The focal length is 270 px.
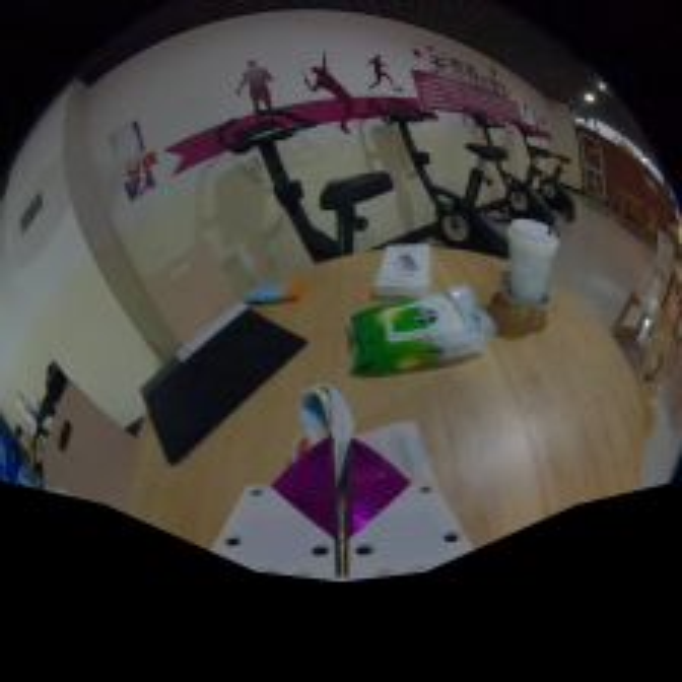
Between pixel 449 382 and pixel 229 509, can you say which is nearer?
pixel 229 509

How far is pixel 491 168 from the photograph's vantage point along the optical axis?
240.9cm

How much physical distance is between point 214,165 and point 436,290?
165.3 cm

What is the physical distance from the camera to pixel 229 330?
52.3 cm

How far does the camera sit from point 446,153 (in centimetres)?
203.9

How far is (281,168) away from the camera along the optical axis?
4.016ft

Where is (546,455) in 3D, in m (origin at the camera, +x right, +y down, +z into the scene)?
(0.243, 0.137, 0.219)

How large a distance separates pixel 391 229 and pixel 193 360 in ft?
7.221

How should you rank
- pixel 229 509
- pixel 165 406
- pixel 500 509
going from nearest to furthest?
pixel 500 509, pixel 229 509, pixel 165 406

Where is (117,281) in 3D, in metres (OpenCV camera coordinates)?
(-1.248, -0.324, 1.049)

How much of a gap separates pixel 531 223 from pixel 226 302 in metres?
1.286

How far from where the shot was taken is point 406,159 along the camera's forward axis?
1.931m

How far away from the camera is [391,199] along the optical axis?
2.097m

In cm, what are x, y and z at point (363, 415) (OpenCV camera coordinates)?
(2.9, 9.7, 33.2)

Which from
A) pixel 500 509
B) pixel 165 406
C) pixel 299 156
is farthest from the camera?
pixel 299 156

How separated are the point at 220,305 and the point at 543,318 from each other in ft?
4.254

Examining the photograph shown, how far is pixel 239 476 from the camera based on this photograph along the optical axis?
29.7 cm

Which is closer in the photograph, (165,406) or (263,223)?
(165,406)

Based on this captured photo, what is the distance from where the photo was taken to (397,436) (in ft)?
0.924

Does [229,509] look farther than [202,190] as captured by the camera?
No

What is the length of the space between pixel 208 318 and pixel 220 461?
1.044 metres

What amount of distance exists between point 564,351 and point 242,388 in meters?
0.529

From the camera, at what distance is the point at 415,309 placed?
0.396m
